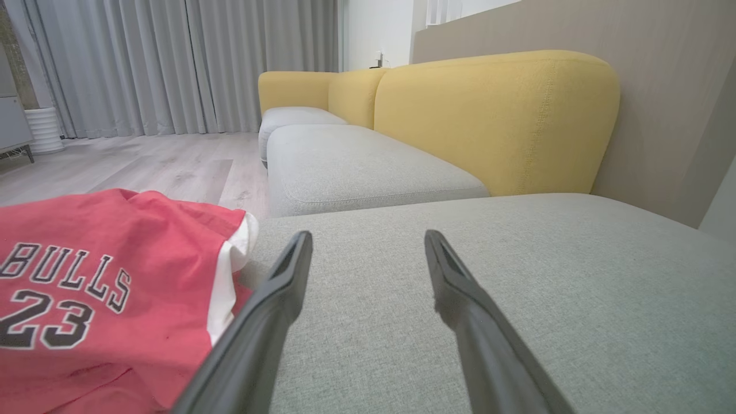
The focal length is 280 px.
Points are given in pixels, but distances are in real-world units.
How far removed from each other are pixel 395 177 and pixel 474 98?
0.395m

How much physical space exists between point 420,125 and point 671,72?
2.421ft

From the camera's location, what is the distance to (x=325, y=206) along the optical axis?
0.612 m

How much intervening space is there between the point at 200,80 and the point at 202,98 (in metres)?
0.185

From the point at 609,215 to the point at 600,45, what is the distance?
63.4 cm

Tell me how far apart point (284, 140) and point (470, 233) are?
0.942 metres

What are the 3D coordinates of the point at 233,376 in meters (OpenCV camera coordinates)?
(-0.027, 0.032, 0.056)

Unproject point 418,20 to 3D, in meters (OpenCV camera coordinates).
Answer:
(0.303, -1.216, 1.687)

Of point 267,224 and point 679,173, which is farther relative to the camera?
point 679,173

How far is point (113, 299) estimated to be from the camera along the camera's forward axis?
15.0 centimetres

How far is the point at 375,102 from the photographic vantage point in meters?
1.616

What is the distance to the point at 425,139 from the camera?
1126 mm

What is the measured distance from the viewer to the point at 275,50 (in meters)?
3.145

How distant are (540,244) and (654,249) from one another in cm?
17.1

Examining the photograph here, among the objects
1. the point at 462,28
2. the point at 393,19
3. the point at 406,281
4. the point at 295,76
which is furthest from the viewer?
the point at 295,76

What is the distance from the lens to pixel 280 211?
2.168 feet

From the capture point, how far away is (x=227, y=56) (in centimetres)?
301.7

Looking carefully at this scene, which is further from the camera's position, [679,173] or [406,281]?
[679,173]

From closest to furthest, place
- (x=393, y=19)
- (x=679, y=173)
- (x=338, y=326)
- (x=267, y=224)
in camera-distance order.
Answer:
(x=338, y=326) → (x=267, y=224) → (x=679, y=173) → (x=393, y=19)

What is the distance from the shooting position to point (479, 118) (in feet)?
2.733

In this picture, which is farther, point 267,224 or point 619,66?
point 619,66

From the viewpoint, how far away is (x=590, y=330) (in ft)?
0.777

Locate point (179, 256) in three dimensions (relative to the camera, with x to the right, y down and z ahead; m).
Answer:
(-0.126, 0.025, 0.184)
